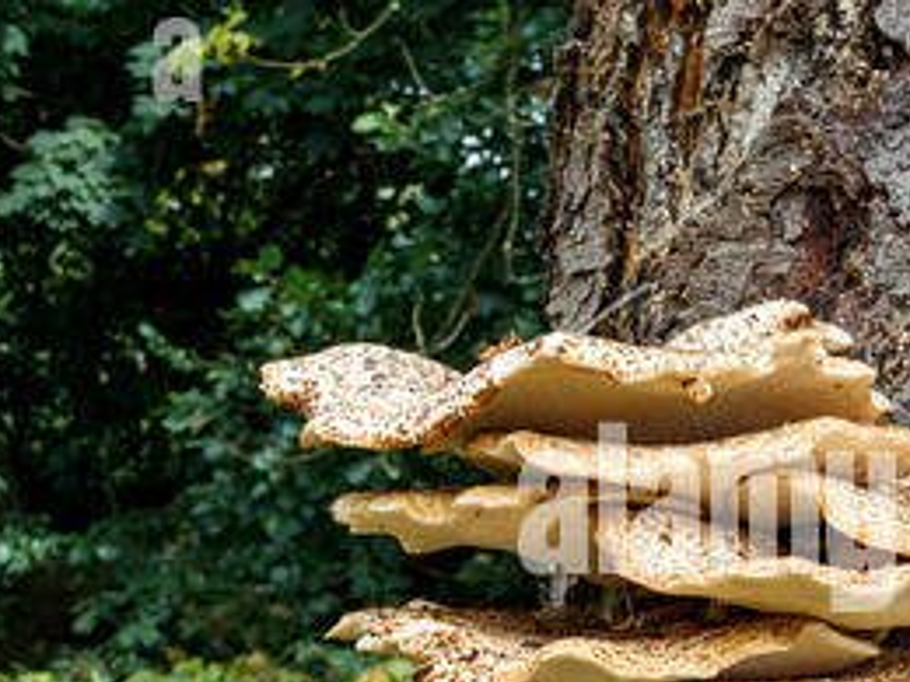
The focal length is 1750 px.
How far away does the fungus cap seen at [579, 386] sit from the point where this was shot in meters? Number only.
0.915
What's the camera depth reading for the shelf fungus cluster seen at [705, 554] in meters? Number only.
0.907
